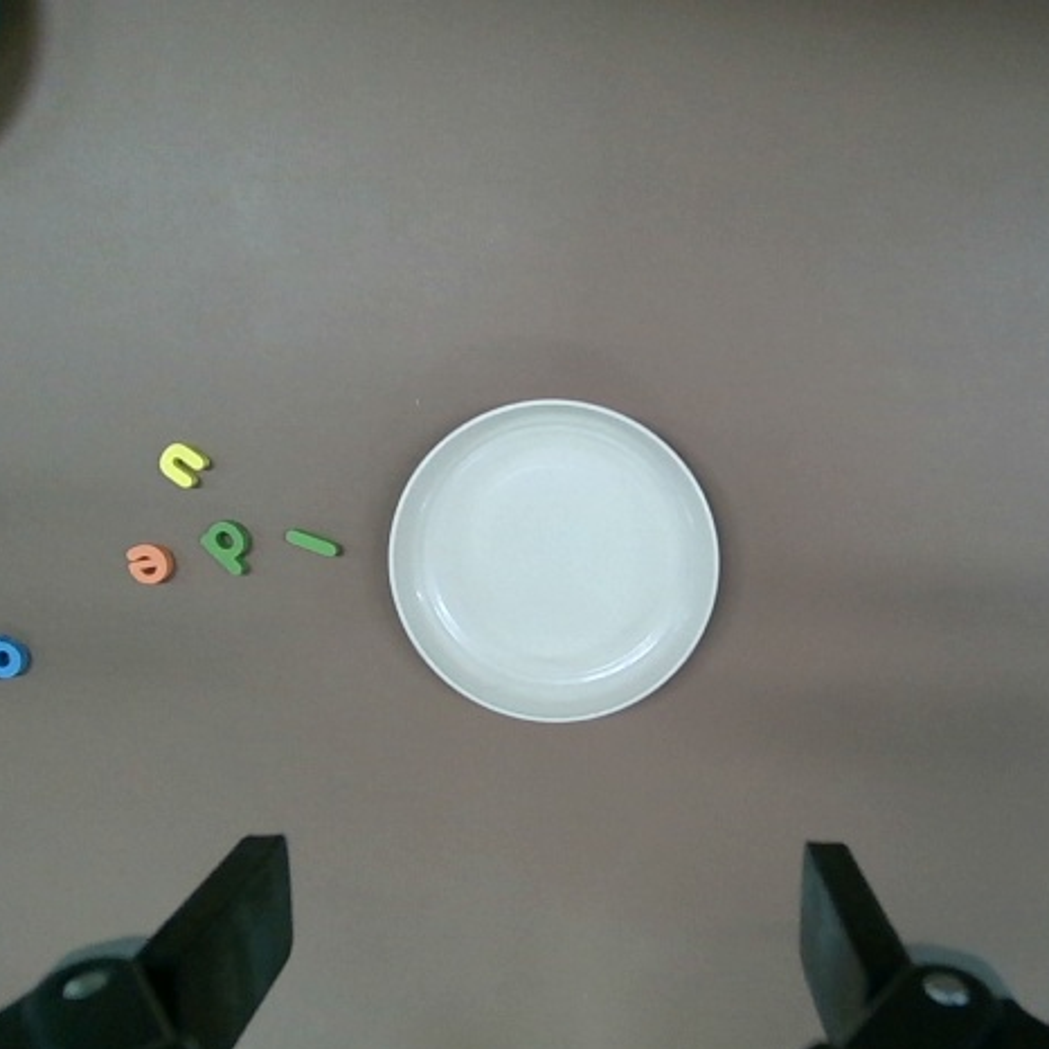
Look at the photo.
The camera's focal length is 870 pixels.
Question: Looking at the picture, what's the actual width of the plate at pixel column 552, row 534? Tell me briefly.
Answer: Something like 19.7 cm.

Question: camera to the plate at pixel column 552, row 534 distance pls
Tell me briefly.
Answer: Depth: 54.2 cm.

